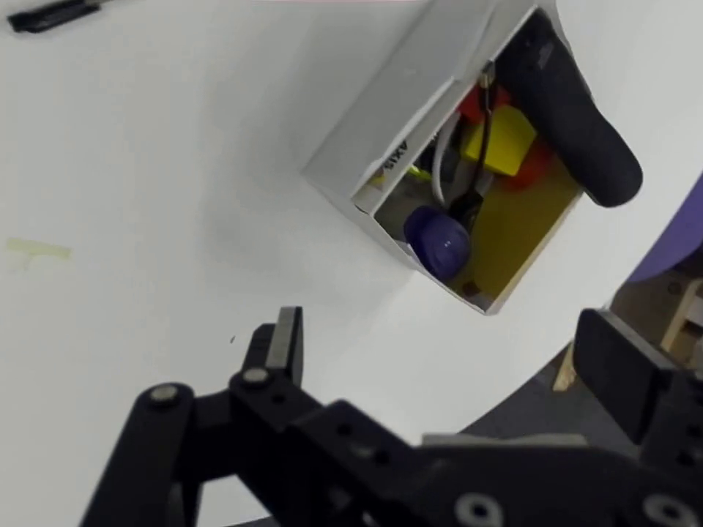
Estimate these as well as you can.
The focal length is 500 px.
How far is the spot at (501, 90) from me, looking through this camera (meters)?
0.351 meters
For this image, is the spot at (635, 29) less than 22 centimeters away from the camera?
Nope
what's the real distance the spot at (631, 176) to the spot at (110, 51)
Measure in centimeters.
39.0 centimeters
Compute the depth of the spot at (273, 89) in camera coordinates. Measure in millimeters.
353 millimeters
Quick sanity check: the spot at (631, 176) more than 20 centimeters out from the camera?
Yep
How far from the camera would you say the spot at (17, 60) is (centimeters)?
27.1 centimeters
